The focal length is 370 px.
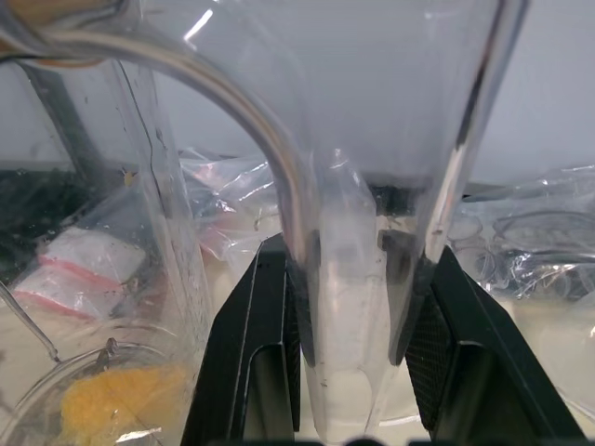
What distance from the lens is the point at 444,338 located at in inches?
2.42

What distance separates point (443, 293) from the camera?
0.219 feet

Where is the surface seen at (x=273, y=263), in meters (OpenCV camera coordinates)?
(-0.004, 0.008, 0.073)

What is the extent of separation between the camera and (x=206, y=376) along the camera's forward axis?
0.192 ft

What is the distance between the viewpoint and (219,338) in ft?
0.201

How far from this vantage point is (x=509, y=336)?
6.2cm

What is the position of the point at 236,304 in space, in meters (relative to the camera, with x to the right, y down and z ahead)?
(-0.010, 0.015, 0.066)

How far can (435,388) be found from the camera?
0.220 feet

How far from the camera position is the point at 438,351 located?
2.51 inches

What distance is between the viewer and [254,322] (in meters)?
0.062

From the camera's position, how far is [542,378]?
61mm

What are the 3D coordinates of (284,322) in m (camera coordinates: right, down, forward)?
(-0.002, 0.017, 0.063)
